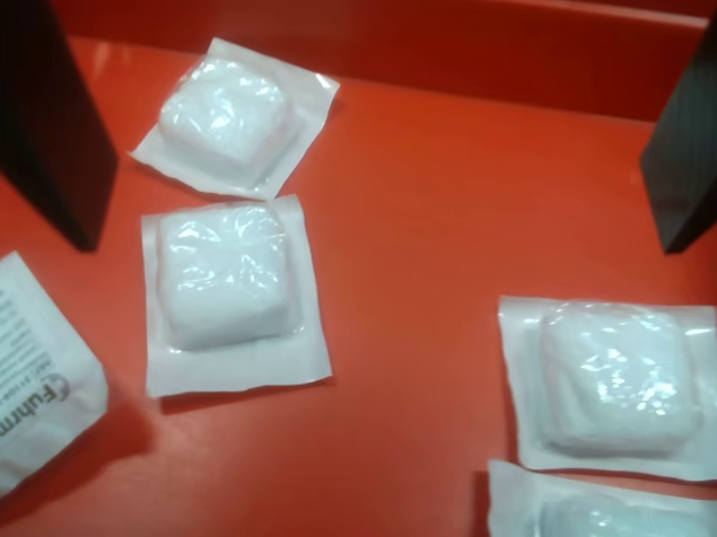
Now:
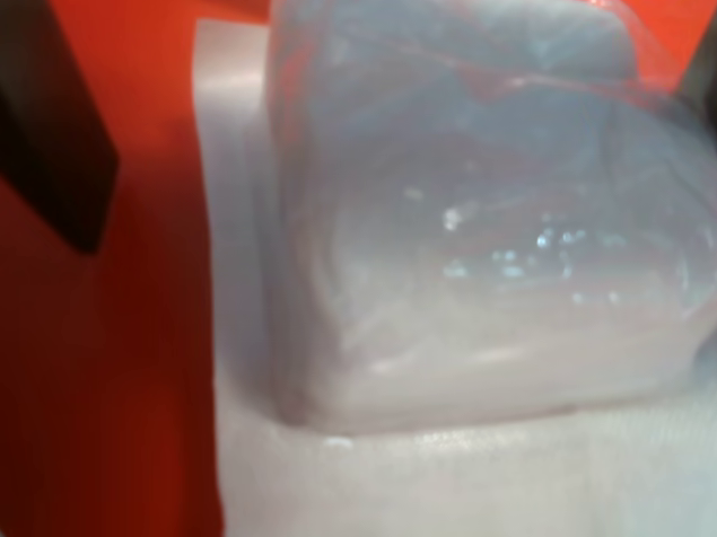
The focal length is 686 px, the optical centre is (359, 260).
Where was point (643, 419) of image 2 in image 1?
[277, 341]
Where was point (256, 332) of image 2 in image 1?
[160, 315]
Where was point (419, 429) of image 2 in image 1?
[208, 344]
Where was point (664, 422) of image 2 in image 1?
[283, 342]
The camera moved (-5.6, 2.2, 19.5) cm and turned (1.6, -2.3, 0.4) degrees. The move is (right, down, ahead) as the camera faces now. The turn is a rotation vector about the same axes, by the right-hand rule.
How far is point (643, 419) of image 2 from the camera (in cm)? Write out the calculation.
Same point in image 1: (277, 341)
Lens distortion: small
With the camera's turn undone = (277, 341) rotated by (-1.6, 2.3, -0.4) degrees = (305, 361)
Parallax in x = 305 - 643 = -338 px
Pixels from centre = 305 - 359 = -54 px
Depth = (focal length * move right - pixels from centre * move ahead) / parallax = (686 * (-5.6) - (-54) * 19.5) / (-338) = (-3841.6 - (-1053)) / (-338) = -2788.6 / (-338) = 8.3 cm
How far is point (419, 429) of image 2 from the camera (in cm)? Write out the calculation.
Same point in image 1: (208, 344)
Lens distortion: small
With the camera's turn undone = (208, 344) rotated by (-1.6, 2.3, -0.4) degrees = (237, 364)
Parallax in x = 237 - 419 = -182 px
Pixels from centre = 237 - 359 = -122 px
Depth = (focal length * move right - pixels from centre * move ahead) / parallax = (686 * (-5.6) - (-122) * 19.5) / (-182) = (-3841.6 - (-2379)) / (-182) = -1462.6 / (-182) = 8.0 cm
